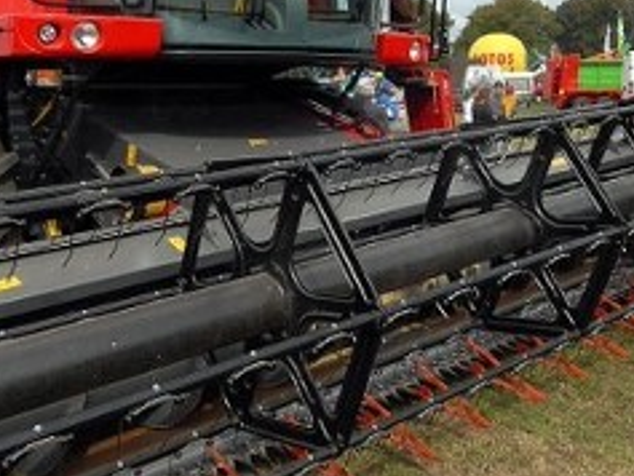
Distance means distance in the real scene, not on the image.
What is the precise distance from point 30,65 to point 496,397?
2075 millimetres

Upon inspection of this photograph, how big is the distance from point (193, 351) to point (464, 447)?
1.27 metres

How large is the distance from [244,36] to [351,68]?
896mm

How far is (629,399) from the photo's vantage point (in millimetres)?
3864

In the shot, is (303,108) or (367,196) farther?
(303,108)

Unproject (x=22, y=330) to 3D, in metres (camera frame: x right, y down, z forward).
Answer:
(-0.69, 0.21, 2.43)

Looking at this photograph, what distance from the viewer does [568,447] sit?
342 centimetres

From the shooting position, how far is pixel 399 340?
11.7 feet

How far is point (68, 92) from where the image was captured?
3.60 m

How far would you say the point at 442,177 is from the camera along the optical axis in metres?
3.34

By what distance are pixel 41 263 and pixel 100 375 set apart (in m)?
0.44

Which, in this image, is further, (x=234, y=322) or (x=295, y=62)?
(x=295, y=62)

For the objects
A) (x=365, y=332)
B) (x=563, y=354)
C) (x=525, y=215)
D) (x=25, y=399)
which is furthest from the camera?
(x=563, y=354)

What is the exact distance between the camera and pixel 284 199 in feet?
8.91

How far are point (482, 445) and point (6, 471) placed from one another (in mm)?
1556

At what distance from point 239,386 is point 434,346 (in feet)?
3.11

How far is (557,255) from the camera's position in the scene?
3171 millimetres

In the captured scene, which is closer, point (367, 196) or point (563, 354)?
point (367, 196)

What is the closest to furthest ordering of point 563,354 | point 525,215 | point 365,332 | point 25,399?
point 25,399, point 365,332, point 525,215, point 563,354

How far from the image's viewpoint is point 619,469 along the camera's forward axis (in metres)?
3.29

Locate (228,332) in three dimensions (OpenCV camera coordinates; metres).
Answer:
(-0.22, 0.23, 2.54)

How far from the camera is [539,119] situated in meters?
3.44

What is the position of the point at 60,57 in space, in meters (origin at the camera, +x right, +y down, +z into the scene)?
(-0.83, -0.59, 3.31)
